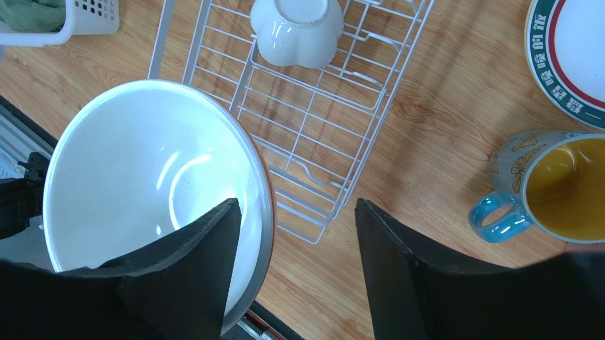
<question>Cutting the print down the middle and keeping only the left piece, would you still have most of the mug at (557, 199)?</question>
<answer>no</answer>
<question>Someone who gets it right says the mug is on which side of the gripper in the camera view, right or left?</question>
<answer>right</answer>
